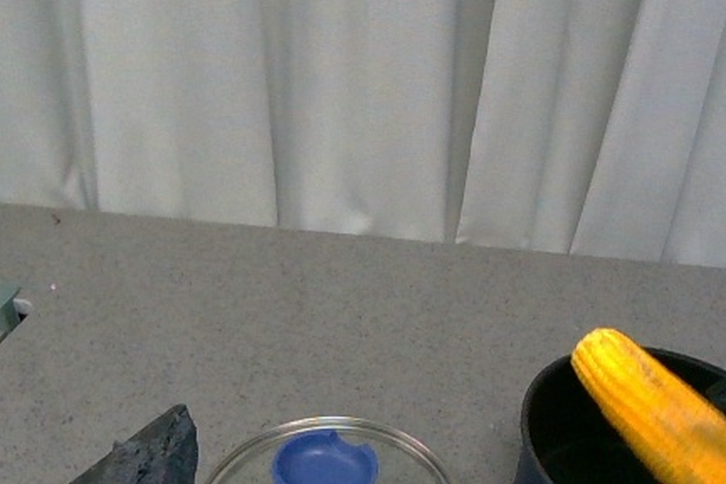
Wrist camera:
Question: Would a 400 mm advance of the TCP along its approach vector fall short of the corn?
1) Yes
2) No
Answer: 2

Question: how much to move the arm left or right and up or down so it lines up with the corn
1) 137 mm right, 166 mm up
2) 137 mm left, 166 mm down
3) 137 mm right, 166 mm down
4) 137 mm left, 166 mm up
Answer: 3

